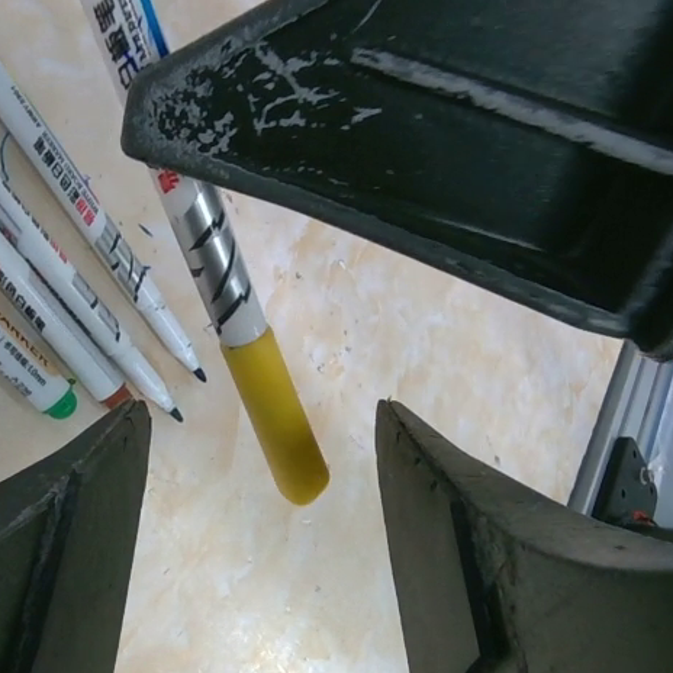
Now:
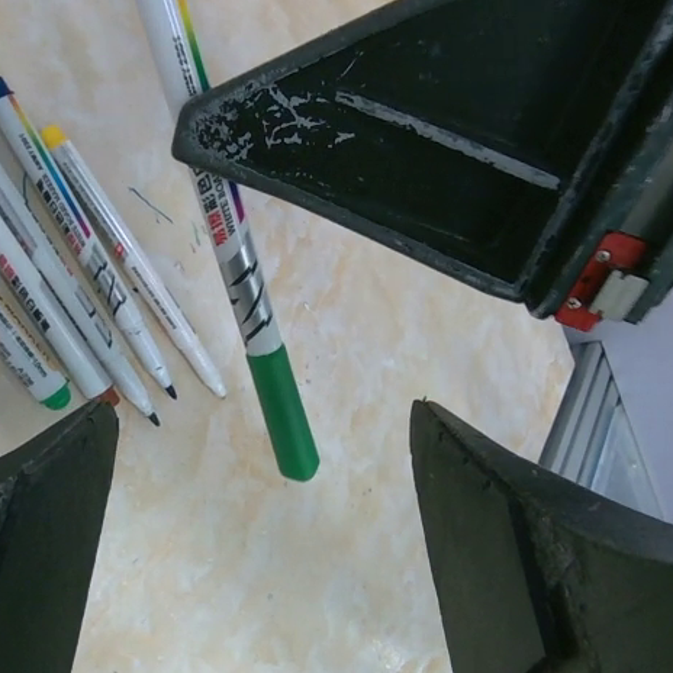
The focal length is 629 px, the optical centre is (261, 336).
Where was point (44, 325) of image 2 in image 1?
[38, 324]
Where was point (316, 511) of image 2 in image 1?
[364, 489]
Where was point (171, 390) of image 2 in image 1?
[200, 373]
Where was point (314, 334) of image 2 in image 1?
[352, 295]
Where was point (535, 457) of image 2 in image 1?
[599, 402]
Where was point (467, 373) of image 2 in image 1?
[523, 319]
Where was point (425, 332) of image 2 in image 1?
hidden
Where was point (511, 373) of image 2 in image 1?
hidden
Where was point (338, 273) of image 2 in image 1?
hidden
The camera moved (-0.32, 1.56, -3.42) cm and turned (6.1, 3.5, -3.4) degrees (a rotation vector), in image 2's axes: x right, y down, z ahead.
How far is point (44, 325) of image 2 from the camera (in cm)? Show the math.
Same point in image 1: (38, 324)
Lens distortion: small
Corrected for the turn = (38, 324) rotated by (-6.1, -3.5, 3.4) degrees = (-8, 377)
Disparity in x = -8 - 44 = -52 px
Pixels from centre = -8 - 261 = -269 px
Depth = (focal length × move right - pixels from centre × move ahead) / disparity = (629 × (-0.32) - (-269) × (-3.42)) / (-52) = (-201.28 - 919.98) / (-52) = -1121.26 / (-52) = 21.6 cm
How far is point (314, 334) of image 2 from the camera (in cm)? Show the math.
Same point in image 1: (352, 295)
Lens distortion: small
Corrected for the turn = (352, 295) rotated by (-6.1, -3.5, 3.4) degrees = (313, 366)
Disparity in y = 366 - 334 = 32 px
Pixels from centre = 366 - 336 = 30 px
Depth = (focal length × move down - pixels from centre × move ahead) / disparity = (629 × 1.56 - 30 × (-3.42)) / 32 = (981.24 - (-102.6)) / 32 = 1083.84 / 32 = 33.9 cm
